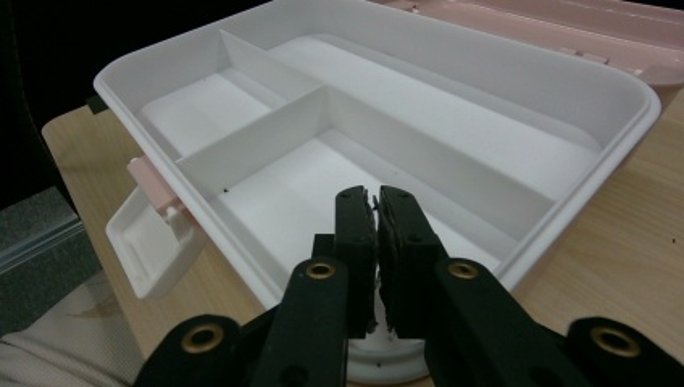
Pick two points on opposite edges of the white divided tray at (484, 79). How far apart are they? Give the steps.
Real size: about 16.4 cm
Edges: (153, 163), (652, 123)
Apparent size = sqrt((652 - 153)^2 + (163 - 123)^2) = 501 px
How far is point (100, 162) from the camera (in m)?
0.35
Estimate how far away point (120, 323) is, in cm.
29.4
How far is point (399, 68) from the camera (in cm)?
20.6
